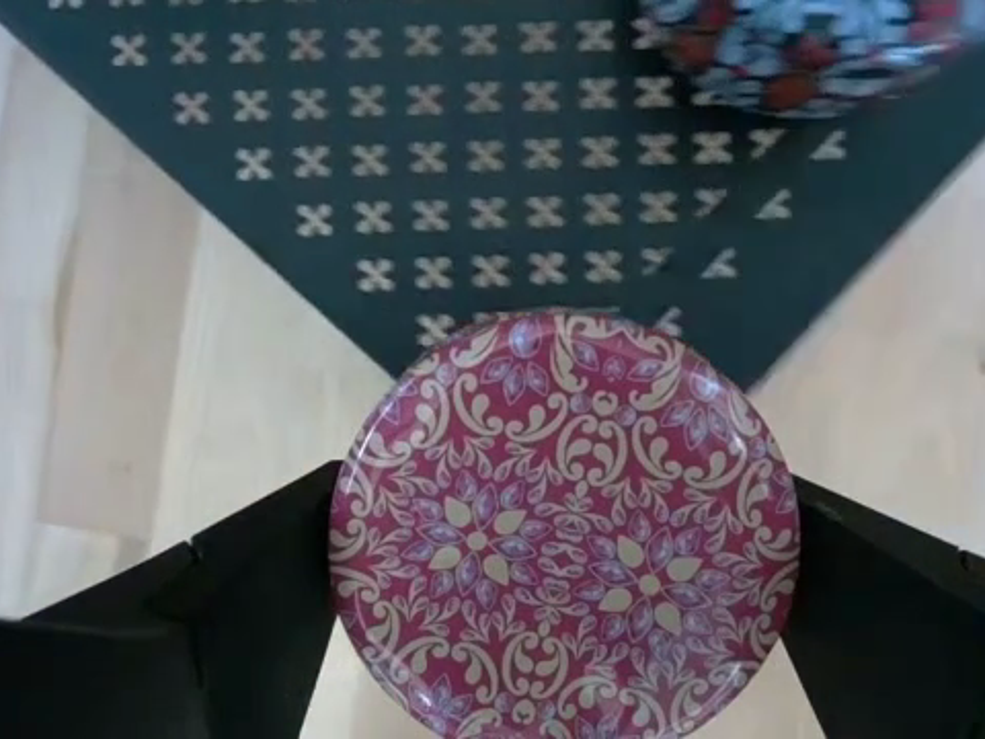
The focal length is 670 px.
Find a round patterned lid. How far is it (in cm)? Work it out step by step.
Location: (565, 520)
Edges: (331, 525), (797, 525)
Size in the image = 797 − 331 = 466 px
Physical size ≈ 5.8 cm
Depth = focal length × physical size ÷ size in the image = 670 × 5.8 ÷ 466 = 8.3 cm
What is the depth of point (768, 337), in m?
0.133
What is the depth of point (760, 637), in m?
0.084
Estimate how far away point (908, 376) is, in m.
0.279
